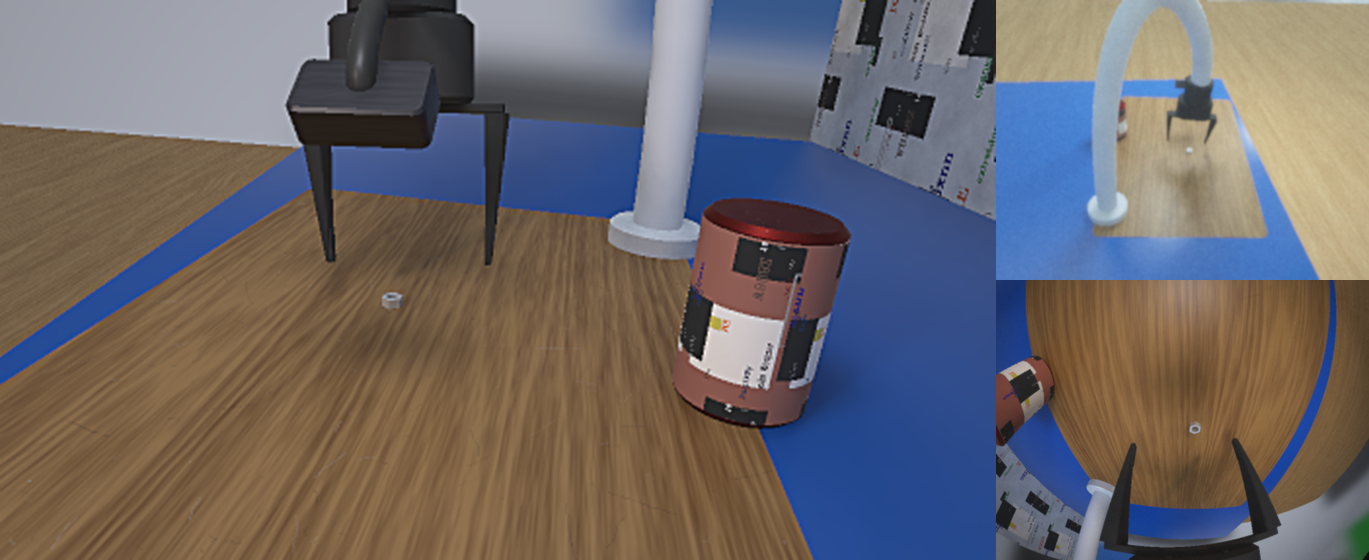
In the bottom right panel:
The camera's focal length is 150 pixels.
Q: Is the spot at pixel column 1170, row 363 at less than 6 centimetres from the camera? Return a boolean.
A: false
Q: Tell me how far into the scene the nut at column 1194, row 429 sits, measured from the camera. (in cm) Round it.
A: 18 centimetres
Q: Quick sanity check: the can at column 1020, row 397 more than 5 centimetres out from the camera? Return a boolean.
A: true
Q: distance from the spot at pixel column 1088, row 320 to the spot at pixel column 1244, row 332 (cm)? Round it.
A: 16 centimetres
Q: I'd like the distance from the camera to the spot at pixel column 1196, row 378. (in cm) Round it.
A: 14 centimetres
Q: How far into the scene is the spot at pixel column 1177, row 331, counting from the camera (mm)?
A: 117 millimetres
